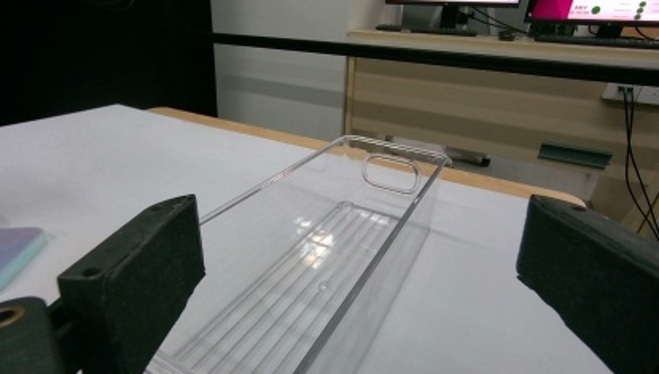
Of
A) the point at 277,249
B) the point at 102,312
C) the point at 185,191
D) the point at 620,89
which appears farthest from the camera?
the point at 620,89

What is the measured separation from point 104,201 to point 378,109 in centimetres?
129.3

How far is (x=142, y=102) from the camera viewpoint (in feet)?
4.594

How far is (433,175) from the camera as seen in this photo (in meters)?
0.255

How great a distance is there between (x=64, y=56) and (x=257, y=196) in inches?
50.45

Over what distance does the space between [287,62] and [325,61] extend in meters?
0.195

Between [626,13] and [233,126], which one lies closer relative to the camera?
[233,126]

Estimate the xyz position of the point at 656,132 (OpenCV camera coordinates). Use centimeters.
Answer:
(103.2, -17.1, 108.5)

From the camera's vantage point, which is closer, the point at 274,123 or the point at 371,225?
the point at 371,225

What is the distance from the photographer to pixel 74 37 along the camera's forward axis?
3.696ft

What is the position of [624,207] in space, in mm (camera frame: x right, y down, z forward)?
(1142, 80, 1329)

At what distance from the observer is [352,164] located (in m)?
0.336

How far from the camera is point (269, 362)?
0.190 metres

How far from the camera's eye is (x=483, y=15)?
1733 mm

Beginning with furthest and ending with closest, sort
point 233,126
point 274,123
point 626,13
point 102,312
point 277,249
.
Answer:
point 274,123 → point 626,13 → point 233,126 → point 277,249 → point 102,312

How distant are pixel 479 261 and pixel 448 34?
1426 millimetres

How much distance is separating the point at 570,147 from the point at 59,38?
1.756m

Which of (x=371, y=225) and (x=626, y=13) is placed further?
(x=626, y=13)

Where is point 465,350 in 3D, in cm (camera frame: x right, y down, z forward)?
(8.0, 9.6, 20.3)

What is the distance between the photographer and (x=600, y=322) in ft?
0.238

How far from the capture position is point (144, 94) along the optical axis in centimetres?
139.6

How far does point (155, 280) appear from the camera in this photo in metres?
0.070

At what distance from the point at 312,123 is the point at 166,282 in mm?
1602
